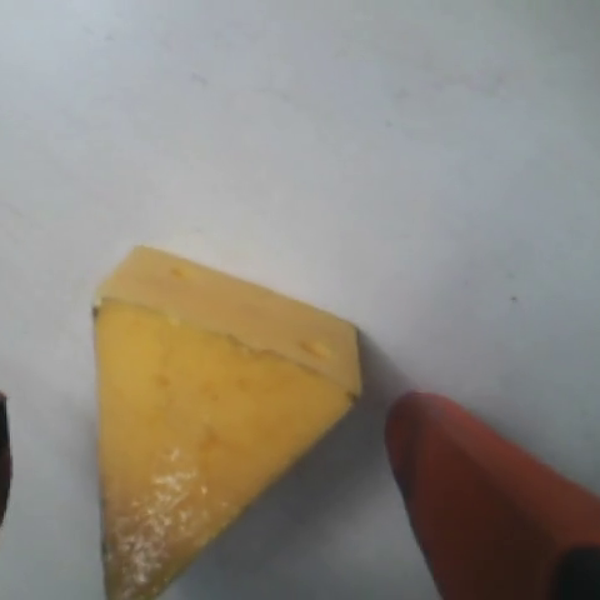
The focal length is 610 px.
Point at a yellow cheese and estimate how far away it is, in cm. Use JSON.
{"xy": [223, 374], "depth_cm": 10.5}
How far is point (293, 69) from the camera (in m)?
0.125
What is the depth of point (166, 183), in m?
0.134
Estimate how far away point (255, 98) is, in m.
0.127
